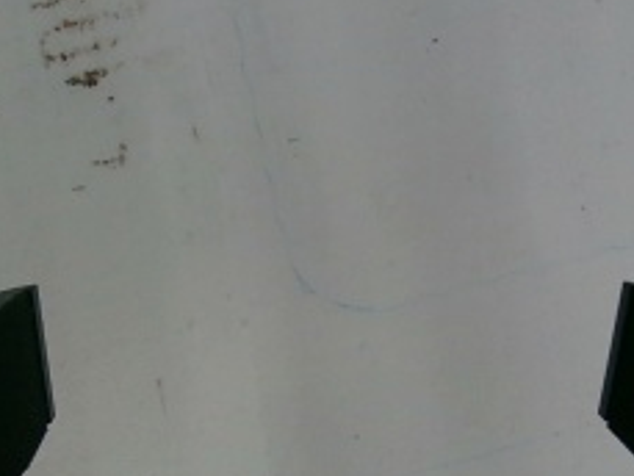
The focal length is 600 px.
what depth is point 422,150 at Around 25.5 cm
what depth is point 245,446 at Around 24.4 cm
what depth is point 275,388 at Around 24.6 cm
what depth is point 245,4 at Around 24.4 cm
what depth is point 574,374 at Around 26.5 cm
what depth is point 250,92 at Around 24.5 cm
